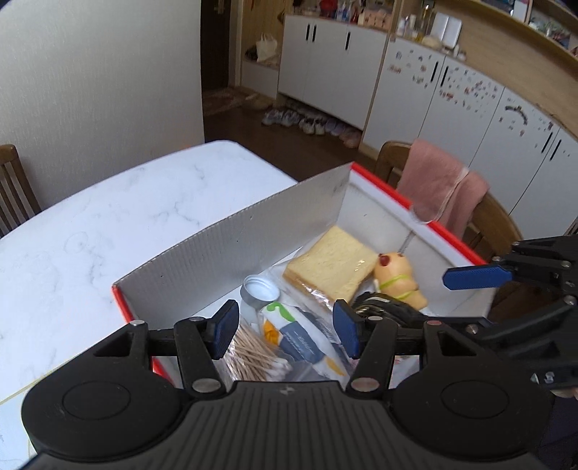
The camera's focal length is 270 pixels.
**Question:** At what distance from the camera does the spot at pixel (503, 159) appear, in cm?
**Answer:** The camera is separated from the spot at pixel (503, 159) by 118.6 cm.

**Question:** Give me the depth of the spot at pixel (453, 127). Answer in cm.
**Answer:** The camera is separated from the spot at pixel (453, 127) by 135.4 cm.

**Question:** What's the distance to the spot at pixel (117, 123) from the camera position, in cm?
**Answer:** The picture puts the spot at pixel (117, 123) at a depth of 88.4 cm.

**Question:** If you stretched a string from the spot at pixel (453, 127) straight to the spot at pixel (268, 141), how long would it be, in cm?
**Answer:** The actual distance between the spot at pixel (453, 127) and the spot at pixel (268, 141) is close to 135.4 cm.

**Question:** Of the spot at pixel (268, 141) and the spot at pixel (94, 259), which lies nearer to the camera?
**Answer:** Of the spot at pixel (94, 259) and the spot at pixel (268, 141), the one nearer the lens is the spot at pixel (94, 259).

**Question:** Does the camera see the spot at pixel (260, 83) at a greater distance than the spot at pixel (261, 256)?
**Answer:** Yes

**Question:** Determine the distance from the spot at pixel (261, 256) to the spot at pixel (94, 259). Answer in cm.
**Answer:** In the real scene, the spot at pixel (261, 256) and the spot at pixel (94, 259) are separated by 23.3 cm, point to point.

